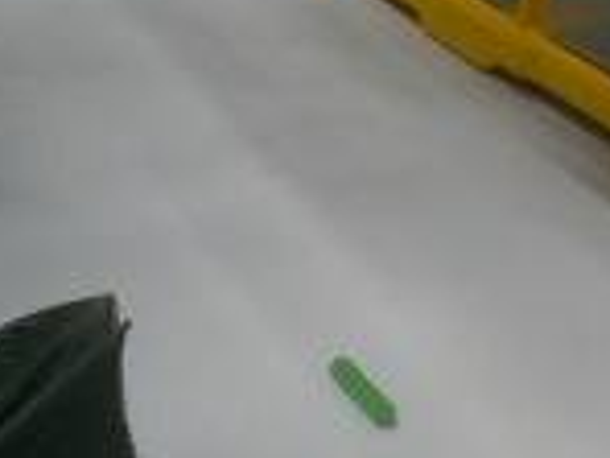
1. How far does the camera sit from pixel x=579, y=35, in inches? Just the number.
15.0
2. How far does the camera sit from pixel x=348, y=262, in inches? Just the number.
11.8
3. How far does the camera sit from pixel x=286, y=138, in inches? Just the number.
14.5
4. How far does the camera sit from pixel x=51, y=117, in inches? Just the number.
14.7
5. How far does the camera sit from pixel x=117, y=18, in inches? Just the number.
18.0
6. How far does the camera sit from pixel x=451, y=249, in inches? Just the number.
12.1
